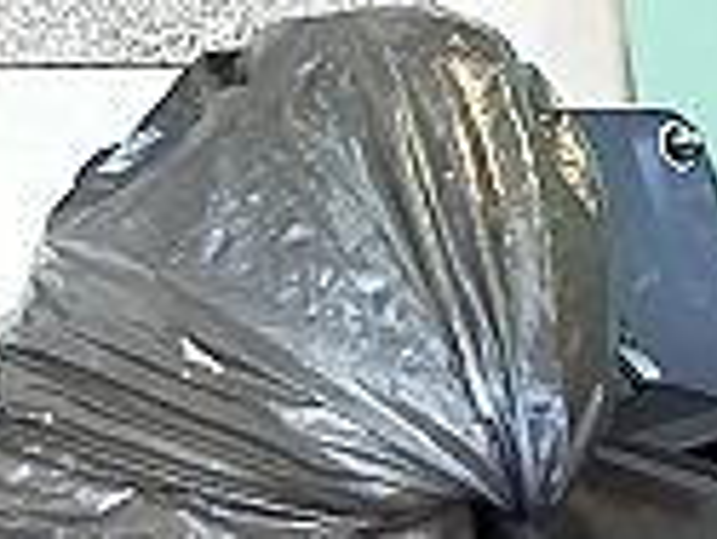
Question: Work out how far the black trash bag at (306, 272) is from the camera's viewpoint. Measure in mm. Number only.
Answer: 142

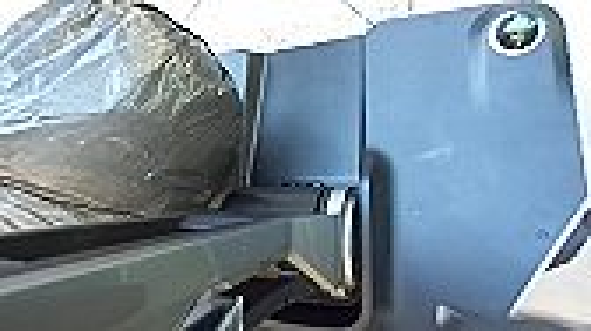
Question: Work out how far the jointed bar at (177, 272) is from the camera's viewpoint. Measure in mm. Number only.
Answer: 149

